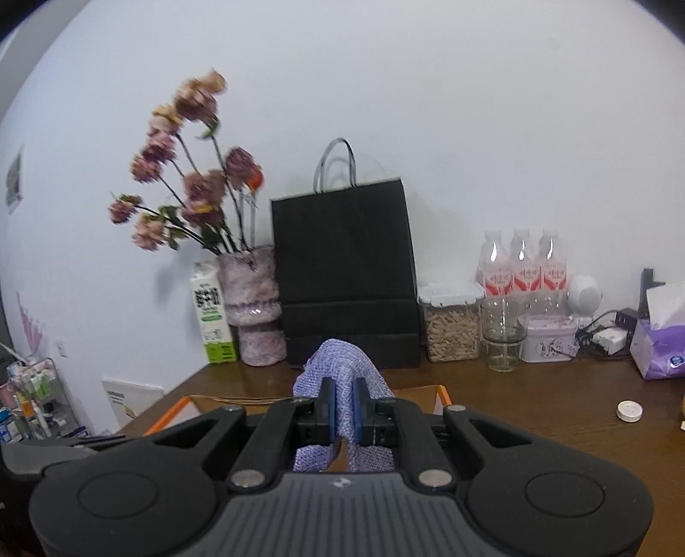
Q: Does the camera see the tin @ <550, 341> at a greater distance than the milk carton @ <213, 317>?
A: No.
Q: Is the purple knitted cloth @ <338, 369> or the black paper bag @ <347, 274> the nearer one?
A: The purple knitted cloth.
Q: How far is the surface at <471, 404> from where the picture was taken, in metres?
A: 0.412 metres.
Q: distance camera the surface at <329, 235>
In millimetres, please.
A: 550 millimetres.
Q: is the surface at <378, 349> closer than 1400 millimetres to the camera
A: Yes.
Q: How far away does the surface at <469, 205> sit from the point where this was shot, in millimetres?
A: 566 millimetres.
